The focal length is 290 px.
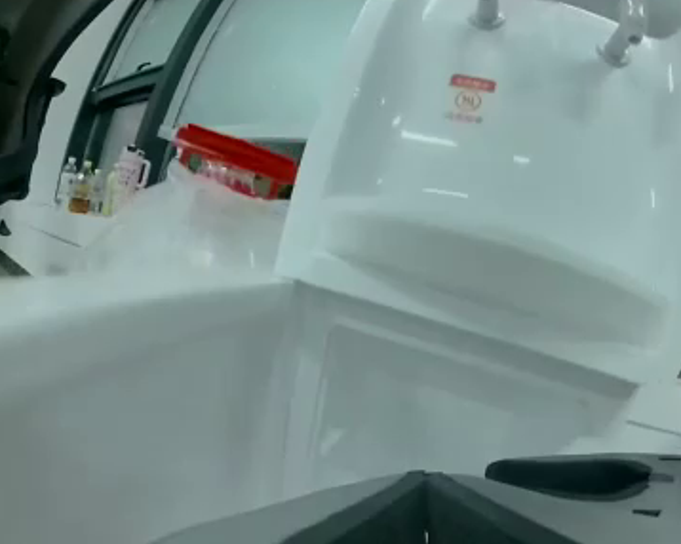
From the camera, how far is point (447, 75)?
200mm

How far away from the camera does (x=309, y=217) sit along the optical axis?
20.2 cm

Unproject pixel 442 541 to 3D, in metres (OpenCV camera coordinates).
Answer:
(0.030, 0.092, 0.068)

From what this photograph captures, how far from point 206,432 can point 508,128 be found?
0.987 ft

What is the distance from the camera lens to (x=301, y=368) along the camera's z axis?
243mm

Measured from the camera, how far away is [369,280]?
179 millimetres

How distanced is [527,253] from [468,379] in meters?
0.115

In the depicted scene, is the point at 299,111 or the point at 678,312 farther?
the point at 299,111

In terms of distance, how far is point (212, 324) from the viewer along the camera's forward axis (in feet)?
0.563

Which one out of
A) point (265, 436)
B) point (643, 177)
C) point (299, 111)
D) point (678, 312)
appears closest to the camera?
point (678, 312)

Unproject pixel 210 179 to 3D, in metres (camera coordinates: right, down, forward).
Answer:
(-0.111, -0.079, 0.248)

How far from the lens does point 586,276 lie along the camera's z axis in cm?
12.0

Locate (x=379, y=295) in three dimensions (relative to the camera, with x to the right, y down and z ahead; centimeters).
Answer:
(2.3, 1.4, 17.6)

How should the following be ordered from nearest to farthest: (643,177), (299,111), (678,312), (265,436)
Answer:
(678,312) → (643,177) → (265,436) → (299,111)

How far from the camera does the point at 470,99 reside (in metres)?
0.192

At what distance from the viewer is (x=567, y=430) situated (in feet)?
0.517

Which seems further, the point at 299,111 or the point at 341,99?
the point at 299,111

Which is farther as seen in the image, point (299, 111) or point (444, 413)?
point (299, 111)

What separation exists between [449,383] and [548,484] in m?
0.107

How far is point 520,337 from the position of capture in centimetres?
14.1

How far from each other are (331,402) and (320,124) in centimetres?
22.5

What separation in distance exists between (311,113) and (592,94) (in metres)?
0.945

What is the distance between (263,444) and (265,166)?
0.773ft
